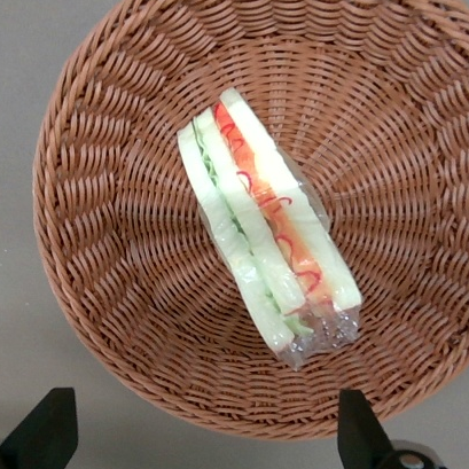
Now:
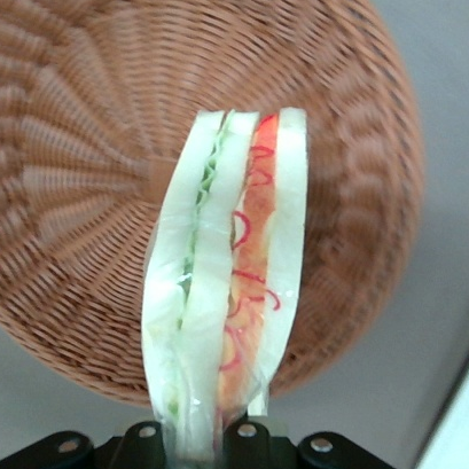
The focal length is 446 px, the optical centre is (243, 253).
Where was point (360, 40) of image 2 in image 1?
[448, 25]
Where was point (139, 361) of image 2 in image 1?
[294, 395]
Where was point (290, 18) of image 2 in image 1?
[359, 29]
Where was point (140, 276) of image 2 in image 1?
hidden
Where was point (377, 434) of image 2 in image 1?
out of view
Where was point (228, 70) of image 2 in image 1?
[306, 94]
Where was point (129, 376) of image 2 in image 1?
[291, 412]
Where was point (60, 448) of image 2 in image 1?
on the gripper
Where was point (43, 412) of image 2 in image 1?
out of view
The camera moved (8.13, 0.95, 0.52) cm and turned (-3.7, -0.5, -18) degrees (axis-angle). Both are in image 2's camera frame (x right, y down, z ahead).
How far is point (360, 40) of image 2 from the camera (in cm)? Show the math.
Same point in image 1: (448, 25)
Lens distortion: small
With the camera's turn undone = (448, 25) rotated by (3.7, 0.5, 18) degrees = (526, 66)
Disparity in x = 526 - 360 = 166 px
Pixels from centre = 526 - 243 = 283 px
Depth = (focal length × move right - pixels from centre × move ahead) / disparity = (446 × 8.13 - 283 × 0.52) / 166 = (3625.98 - 147.16) / 166 = 3478.82 / 166 = 21.0 cm
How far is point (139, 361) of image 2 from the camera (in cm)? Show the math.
Same point in image 1: (294, 395)
Lens distortion: small
With the camera's turn undone = (294, 395) rotated by (3.7, 0.5, 18) degrees = (256, 374)
Disparity in x = 256 - 139 = 117 px
Pixels from centre = 256 - 243 = 13 px
Depth = (focal length × move right - pixels from centre × move ahead) / disparity = (446 × 8.13 - 13 × 0.52) / 117 = (3625.98 - 6.76) / 117 = 3619.22 / 117 = 30.9 cm
